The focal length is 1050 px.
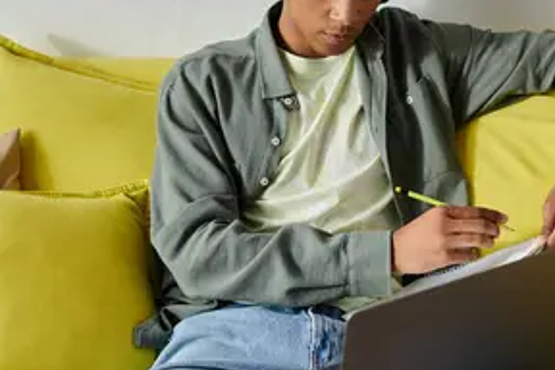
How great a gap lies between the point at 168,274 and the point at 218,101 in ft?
0.93

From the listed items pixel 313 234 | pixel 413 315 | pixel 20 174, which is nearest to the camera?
pixel 413 315

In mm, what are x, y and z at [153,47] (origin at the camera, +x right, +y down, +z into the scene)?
(-231, -258, 1989)

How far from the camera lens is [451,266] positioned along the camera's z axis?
1.46 metres

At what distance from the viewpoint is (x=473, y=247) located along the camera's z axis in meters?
1.35

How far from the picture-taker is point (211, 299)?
5.08 ft

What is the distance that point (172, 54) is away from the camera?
1991mm

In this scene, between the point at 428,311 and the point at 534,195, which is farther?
the point at 534,195

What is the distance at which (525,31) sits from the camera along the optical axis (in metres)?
1.70

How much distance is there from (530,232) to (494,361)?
37 cm

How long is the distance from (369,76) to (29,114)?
577 millimetres

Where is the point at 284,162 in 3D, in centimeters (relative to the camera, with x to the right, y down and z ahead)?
(1, -3, 161)

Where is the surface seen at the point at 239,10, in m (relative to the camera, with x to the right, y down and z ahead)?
(-0.07, -0.32, 1.93)

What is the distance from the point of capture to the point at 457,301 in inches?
44.4

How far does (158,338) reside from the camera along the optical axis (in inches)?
61.1

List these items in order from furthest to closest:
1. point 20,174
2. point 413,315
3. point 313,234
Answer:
point 20,174 > point 313,234 > point 413,315

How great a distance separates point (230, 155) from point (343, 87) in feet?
0.68

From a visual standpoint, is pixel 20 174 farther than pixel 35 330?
Yes

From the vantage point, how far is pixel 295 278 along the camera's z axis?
145 cm

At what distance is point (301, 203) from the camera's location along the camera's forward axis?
1.59 metres

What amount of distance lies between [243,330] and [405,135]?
16.0 inches

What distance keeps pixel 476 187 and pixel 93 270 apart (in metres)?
0.60

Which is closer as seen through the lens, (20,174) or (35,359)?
(35,359)
